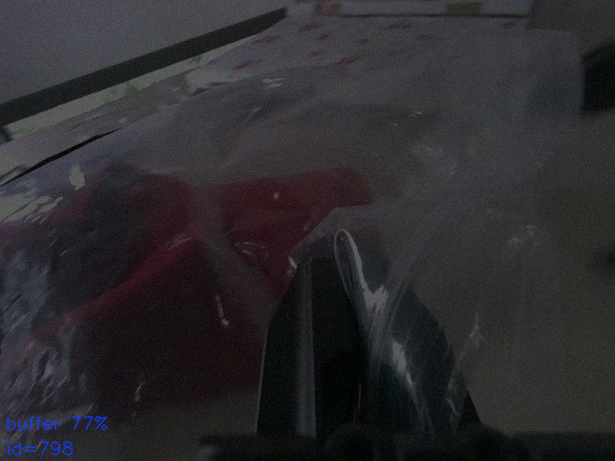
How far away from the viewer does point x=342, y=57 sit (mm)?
about 403 mm
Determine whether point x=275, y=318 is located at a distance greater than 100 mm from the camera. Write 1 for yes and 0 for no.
0
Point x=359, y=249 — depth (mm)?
about 78 mm
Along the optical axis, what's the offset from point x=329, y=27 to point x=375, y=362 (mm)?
about -420 mm
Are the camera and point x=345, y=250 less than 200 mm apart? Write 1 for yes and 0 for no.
1
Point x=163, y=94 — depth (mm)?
about 435 mm
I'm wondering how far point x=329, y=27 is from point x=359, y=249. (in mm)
about 486 mm
